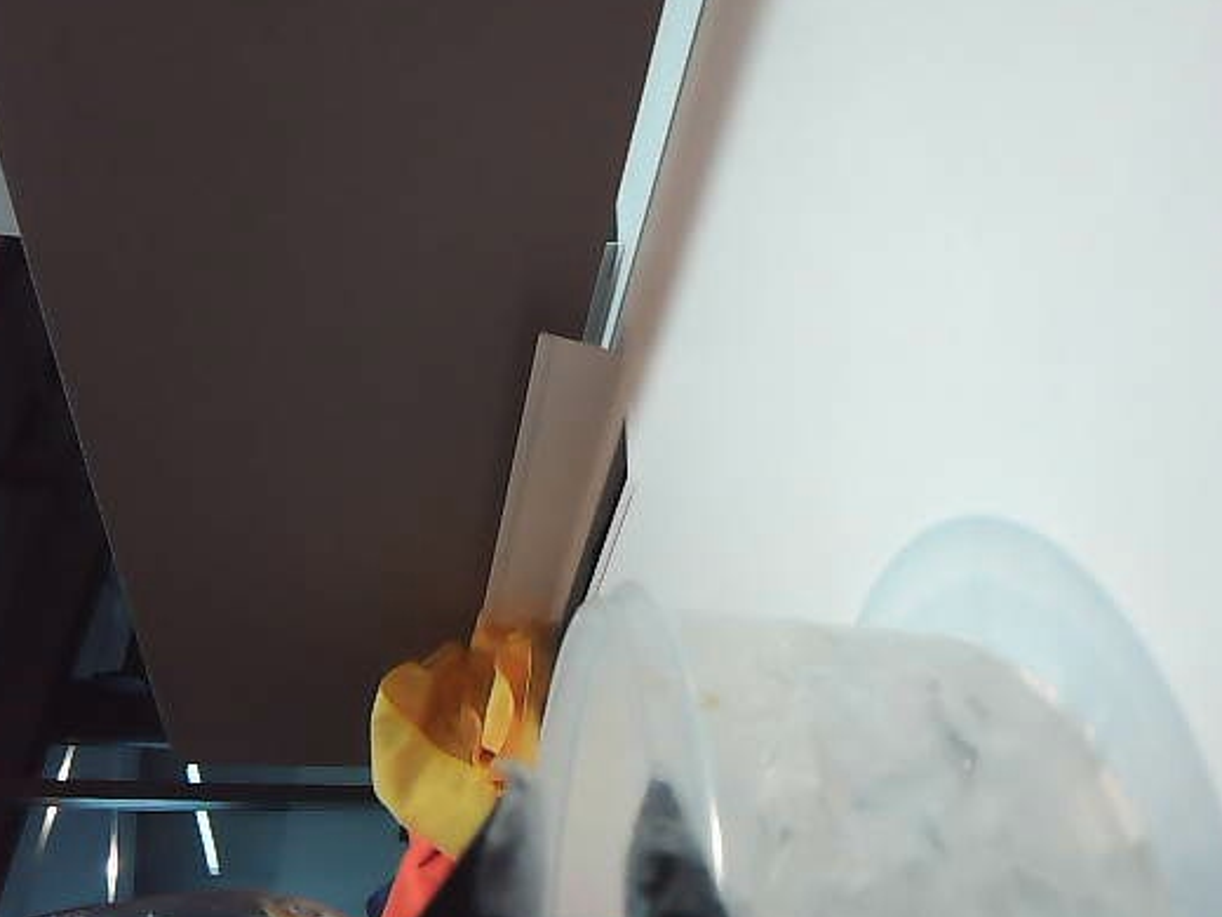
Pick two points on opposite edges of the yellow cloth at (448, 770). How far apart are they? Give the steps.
Actual size ≈ 17.0 cm
Edges: (437, 844), (468, 647)
Apparent size = √((468 - 437)² + (844 - 647)²) = 199 px
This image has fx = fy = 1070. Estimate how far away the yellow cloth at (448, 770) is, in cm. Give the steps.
Distance = focal length × actual size / apparent size = 1070 × 17.0 / 199 = 91.4 cm
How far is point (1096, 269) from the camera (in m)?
0.190
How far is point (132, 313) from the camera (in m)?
0.647
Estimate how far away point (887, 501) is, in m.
0.263
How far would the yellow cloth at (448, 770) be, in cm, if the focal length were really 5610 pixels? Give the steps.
Distance = focal length × actual size / apparent size = 5610 × 17.0 / 199 = 479.2 cm
